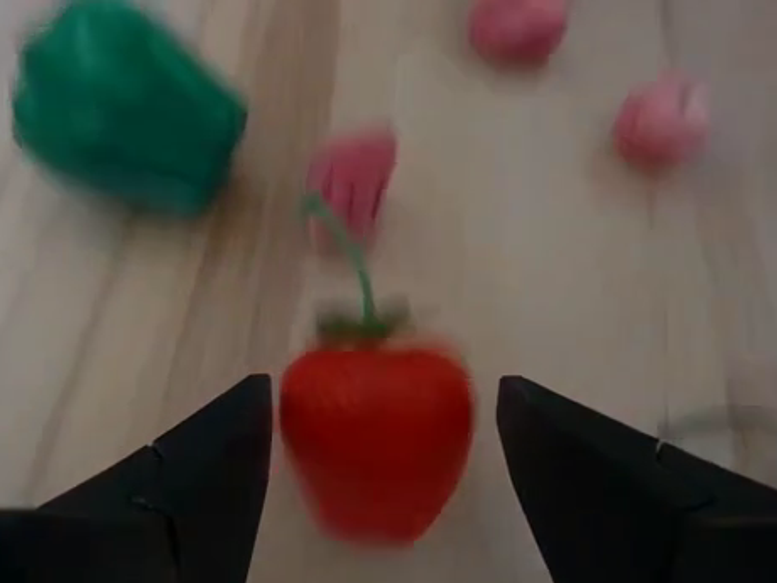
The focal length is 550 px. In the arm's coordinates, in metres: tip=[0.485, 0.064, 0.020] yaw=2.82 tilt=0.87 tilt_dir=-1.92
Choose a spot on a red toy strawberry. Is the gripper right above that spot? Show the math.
Red toy strawberry: at (375, 389)
Spot straight below the gripper: (386, 404)
Offset right in the picture ≈ -0.003 m
Offset up in the picture ≈ -0.002 m
Picture right, in the arm's axes = (cos(yaw), sin(yaw)) = (cos(2.82), sin(2.82)) = (-0.949, 0.316)
Picture up, in the arm's axes = (-sin(yaw), cos(yaw)) = (-0.316, -0.949)
Move = offset right * picture right + offset up * picture up = -0.003 * (-0.949, 0.316) + (-0.002) * (-0.316, -0.949) = (0.003, 0.001) m
New position = tip + move = (0.485, 0.064) + (0.003, 0.001) = (0.488, 0.065) m
Distance to move = sqrt(0.003^2 + 0.001^2) = 0.003 m
Lined up (within 0.02 m)? 0.003 < 0.02, so yes
